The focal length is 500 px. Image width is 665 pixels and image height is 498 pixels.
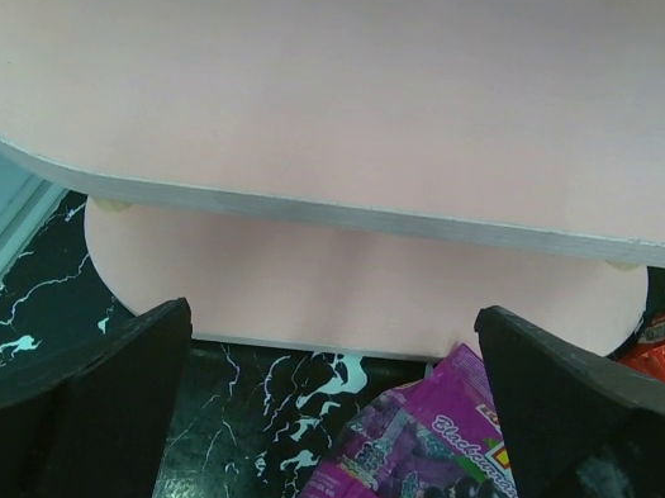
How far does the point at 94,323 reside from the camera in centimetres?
32.2

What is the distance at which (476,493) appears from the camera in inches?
9.28

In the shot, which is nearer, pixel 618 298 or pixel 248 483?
pixel 248 483

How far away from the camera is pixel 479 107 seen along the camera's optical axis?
179 mm

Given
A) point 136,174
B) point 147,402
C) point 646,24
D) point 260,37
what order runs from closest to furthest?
point 147,402, point 136,174, point 260,37, point 646,24

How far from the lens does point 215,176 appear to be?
0.154m

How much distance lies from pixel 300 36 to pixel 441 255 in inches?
7.70

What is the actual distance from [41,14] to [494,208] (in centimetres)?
17.3

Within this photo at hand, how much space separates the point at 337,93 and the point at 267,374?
0.667ft

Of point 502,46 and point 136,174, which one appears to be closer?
point 136,174

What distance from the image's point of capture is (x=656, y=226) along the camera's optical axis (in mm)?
164

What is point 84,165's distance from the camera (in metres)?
0.151

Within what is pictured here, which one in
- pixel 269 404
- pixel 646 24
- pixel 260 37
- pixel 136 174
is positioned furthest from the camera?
pixel 269 404

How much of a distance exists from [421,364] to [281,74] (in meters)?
0.223

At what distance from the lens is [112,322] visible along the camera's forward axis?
0.324 m

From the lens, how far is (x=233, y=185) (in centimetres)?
15.3

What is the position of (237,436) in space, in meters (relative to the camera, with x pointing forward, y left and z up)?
(0.301, 0.058, -0.114)

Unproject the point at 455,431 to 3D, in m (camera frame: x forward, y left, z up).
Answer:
(0.253, -0.064, -0.095)

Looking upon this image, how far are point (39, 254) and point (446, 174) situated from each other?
29.7cm

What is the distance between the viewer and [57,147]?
15.3 centimetres

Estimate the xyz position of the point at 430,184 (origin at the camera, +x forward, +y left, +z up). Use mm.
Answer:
(161, -32, 21)

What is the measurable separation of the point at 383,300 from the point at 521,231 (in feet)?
0.553

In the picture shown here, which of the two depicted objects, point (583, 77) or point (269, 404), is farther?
point (269, 404)
